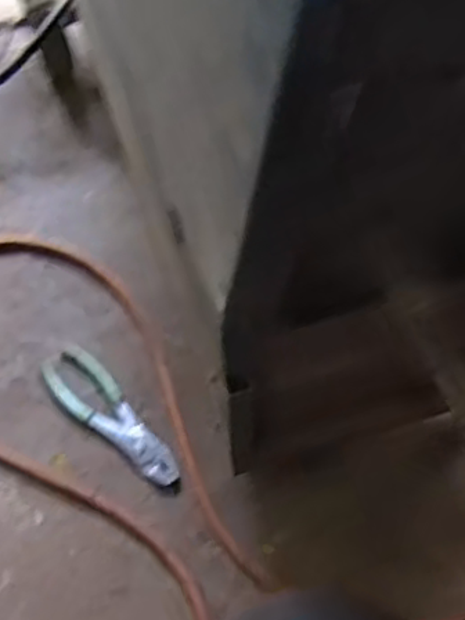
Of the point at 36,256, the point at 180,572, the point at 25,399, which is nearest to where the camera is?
the point at 180,572

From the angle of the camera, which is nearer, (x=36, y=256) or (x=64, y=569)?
(x=64, y=569)

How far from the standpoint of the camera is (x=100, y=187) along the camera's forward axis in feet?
3.40

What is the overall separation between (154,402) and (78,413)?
8.2 centimetres

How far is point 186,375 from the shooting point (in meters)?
0.88

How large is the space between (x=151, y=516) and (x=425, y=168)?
18.81 inches

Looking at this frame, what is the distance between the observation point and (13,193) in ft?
3.38

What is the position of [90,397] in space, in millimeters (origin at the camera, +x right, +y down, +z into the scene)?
(-153, 96, 883)

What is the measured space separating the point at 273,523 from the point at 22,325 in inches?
14.47

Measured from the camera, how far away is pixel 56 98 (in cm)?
109.2

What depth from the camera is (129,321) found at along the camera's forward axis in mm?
926

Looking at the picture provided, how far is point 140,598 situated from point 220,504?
0.394 feet

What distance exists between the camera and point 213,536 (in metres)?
0.80

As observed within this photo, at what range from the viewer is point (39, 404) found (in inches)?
34.83

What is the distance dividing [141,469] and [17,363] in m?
0.20

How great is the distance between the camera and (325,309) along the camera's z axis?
55.3cm

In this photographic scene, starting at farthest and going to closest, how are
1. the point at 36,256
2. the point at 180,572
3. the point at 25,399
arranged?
the point at 36,256
the point at 25,399
the point at 180,572

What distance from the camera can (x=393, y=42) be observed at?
470 millimetres

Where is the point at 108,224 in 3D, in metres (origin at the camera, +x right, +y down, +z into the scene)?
(-0.151, -0.102, 1.012)

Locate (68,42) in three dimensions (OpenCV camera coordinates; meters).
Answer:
(-0.203, -0.330, 1.045)

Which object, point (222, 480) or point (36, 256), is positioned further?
point (36, 256)

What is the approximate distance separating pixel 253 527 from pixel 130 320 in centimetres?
27.4
